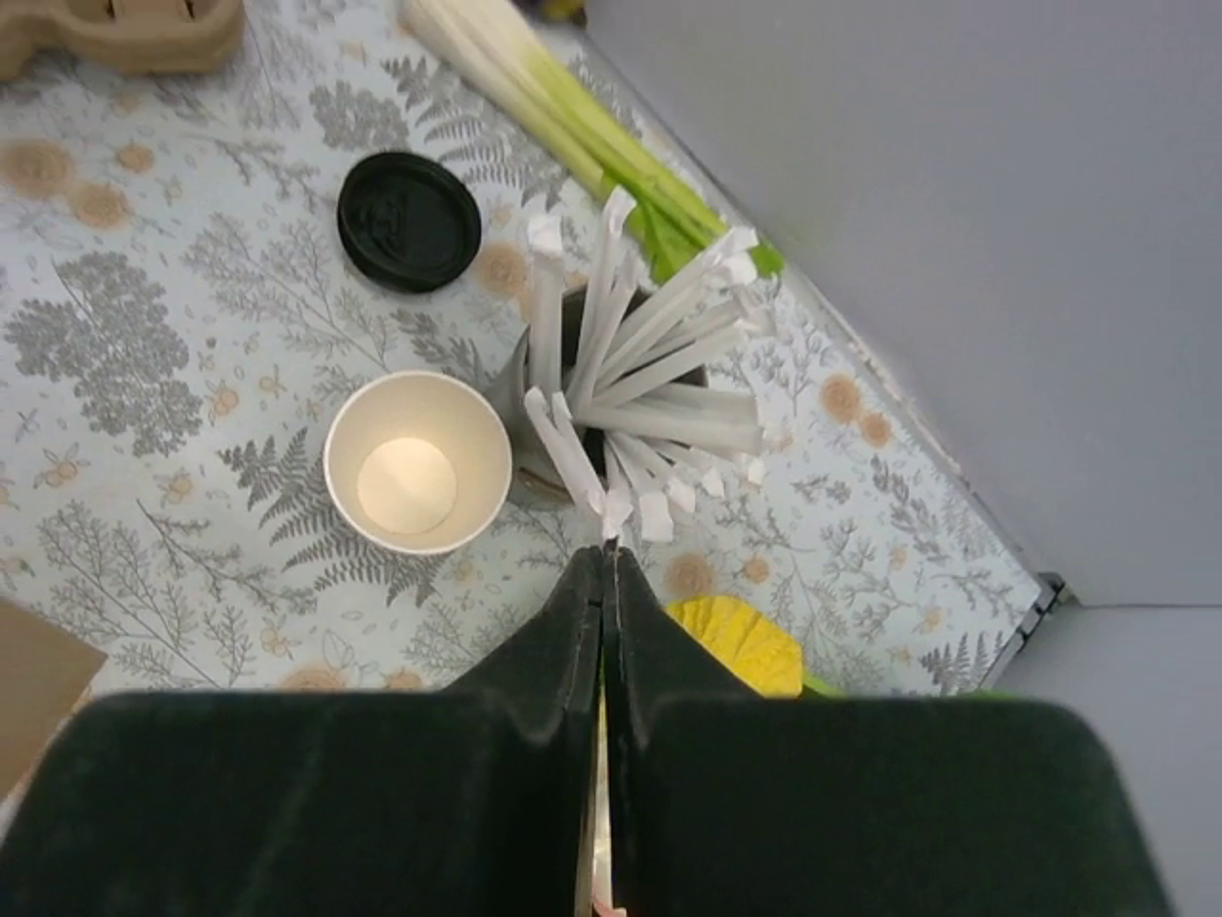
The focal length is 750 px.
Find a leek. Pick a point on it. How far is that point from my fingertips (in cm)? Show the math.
Where the fingertips would meet: pixel (604, 563), depth: about 14.9 cm
Leek: pixel (485, 39), depth: about 52.4 cm
Forward = object depth - fingertip depth = 52.4 - 14.9 = 37.5 cm
Right of the fingertips: about -8.7 cm
Down from the fingertips: about -32.0 cm
Total distance = sqrt(forward^2 + right^2 + down^2) = sqrt(37.5^2 + (-8.7)^2 + (-32.0)^2) = 50.1 cm
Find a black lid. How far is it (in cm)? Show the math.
Location: (409, 218)
Opposite edges: (338, 221), (480, 221)
Span in the image = 480 - 338 = 142 px
Actual span: about 9.1 cm
Depth = focal length * actual span / span in the image = 750 * 9.1 / 142 = 48.1 cm
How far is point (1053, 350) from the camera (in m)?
0.518
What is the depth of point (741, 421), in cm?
35.7
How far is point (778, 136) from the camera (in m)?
0.553
